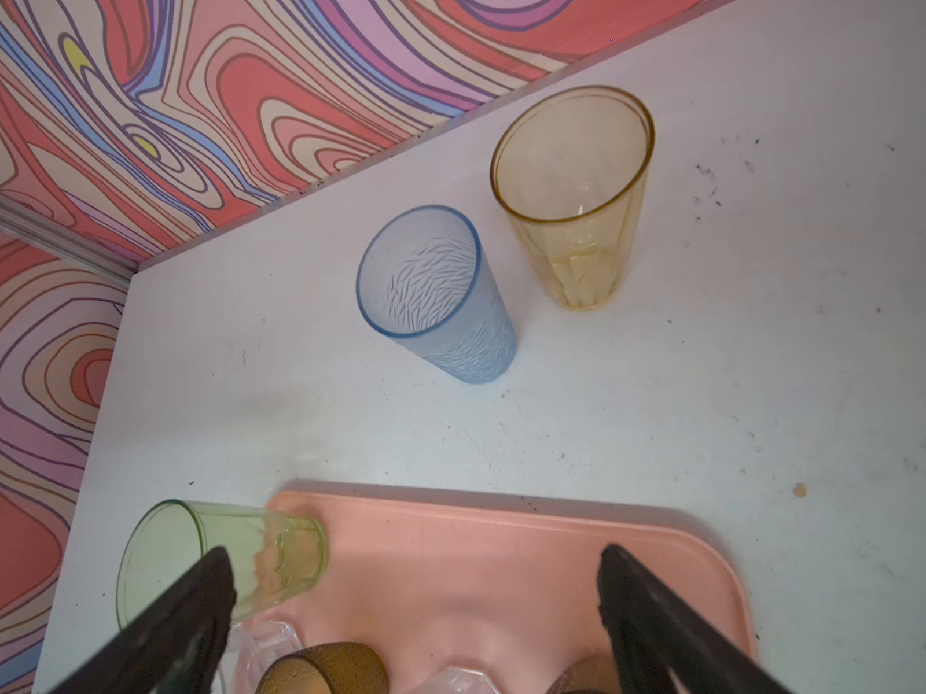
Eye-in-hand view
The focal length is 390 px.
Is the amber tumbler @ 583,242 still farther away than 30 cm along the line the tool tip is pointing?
no
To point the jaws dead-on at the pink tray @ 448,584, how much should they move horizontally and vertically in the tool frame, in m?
You'd move 0.033 m to the right and 0.200 m down.
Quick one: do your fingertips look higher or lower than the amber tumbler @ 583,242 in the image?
The fingertips are lower in the image.
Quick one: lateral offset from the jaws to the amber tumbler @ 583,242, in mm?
100 mm to the right.
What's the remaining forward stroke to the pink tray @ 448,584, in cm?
The pink tray @ 448,584: 12.7 cm.
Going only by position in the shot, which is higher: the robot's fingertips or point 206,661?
The robot's fingertips are higher in the shot.
